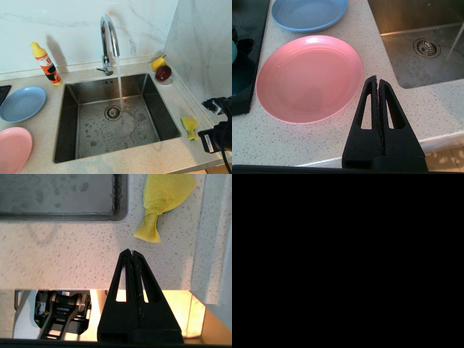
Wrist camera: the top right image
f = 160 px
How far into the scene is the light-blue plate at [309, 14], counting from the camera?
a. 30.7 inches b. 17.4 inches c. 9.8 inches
b. 17.4 inches
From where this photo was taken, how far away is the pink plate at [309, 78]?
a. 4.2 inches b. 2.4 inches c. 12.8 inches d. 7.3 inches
c. 12.8 inches
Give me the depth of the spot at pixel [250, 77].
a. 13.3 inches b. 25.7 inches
a. 13.3 inches
